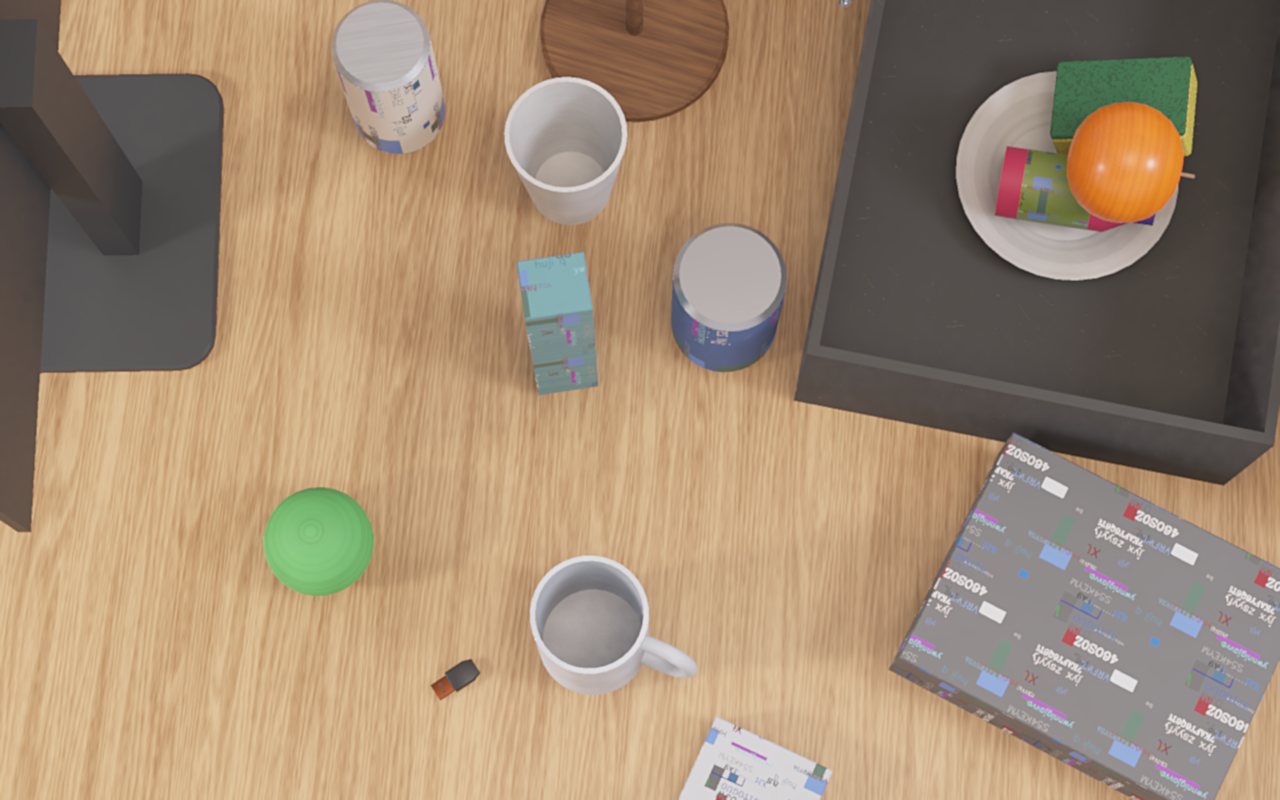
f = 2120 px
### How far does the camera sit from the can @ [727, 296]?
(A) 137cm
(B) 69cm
A

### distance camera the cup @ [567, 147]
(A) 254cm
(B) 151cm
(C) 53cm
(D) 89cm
B

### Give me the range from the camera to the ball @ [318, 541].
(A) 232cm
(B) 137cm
B

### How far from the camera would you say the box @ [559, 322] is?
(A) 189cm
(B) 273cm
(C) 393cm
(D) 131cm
D

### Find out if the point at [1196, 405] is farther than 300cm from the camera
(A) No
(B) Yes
A

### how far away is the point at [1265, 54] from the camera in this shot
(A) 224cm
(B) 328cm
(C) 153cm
C

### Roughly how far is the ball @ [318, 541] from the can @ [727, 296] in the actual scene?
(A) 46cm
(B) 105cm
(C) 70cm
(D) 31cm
D

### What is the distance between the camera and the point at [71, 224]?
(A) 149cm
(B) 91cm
A

